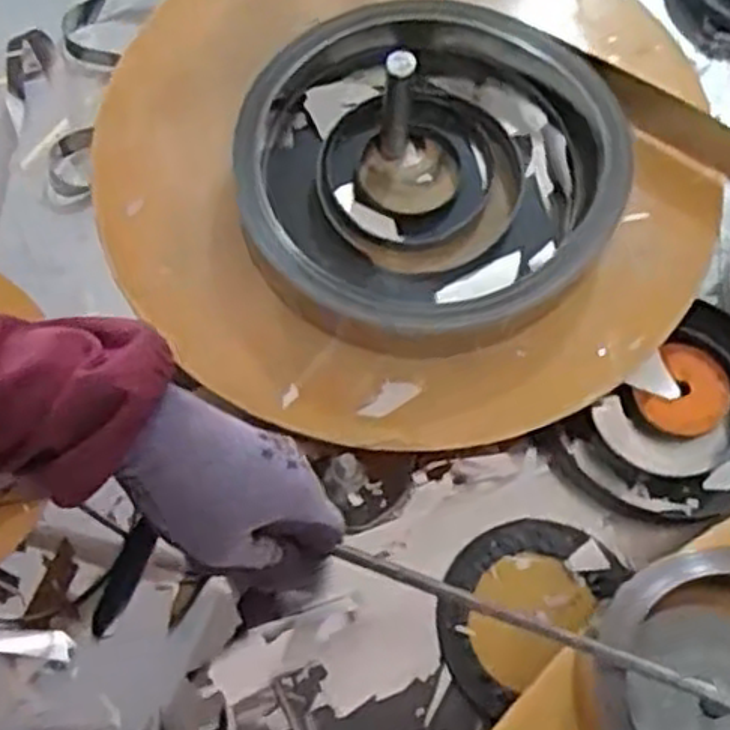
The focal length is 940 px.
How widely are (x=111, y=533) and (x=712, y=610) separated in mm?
968

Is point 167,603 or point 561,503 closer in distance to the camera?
point 561,503

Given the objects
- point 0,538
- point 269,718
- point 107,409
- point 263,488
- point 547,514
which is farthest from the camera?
point 269,718

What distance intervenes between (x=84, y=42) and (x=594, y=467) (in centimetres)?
135.7

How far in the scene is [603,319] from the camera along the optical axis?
1.880 feet

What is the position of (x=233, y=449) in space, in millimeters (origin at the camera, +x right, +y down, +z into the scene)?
(-60, 38, 419)

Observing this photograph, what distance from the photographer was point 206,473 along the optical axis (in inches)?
16.21

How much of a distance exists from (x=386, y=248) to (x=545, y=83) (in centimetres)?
14.7

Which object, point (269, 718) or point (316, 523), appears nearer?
point (316, 523)

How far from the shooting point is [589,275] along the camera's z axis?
1.919 feet

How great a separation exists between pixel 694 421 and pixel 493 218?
0.177m

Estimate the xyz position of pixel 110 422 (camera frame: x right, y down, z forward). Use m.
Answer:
(-0.105, 0.024, 0.377)

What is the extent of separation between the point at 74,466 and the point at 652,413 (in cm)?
36.9

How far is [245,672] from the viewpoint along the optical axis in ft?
4.082

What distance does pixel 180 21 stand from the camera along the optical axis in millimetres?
604

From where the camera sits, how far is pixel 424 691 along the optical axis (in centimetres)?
55.6

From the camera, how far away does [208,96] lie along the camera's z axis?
2.000 feet

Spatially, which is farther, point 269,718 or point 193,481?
point 269,718

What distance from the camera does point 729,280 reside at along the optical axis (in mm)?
645

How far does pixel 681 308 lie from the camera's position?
574 millimetres

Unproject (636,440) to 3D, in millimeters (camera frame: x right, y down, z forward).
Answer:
(167, 47, 603)

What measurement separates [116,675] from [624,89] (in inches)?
40.09

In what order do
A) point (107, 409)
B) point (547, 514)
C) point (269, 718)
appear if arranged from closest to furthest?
point (107, 409) < point (547, 514) < point (269, 718)
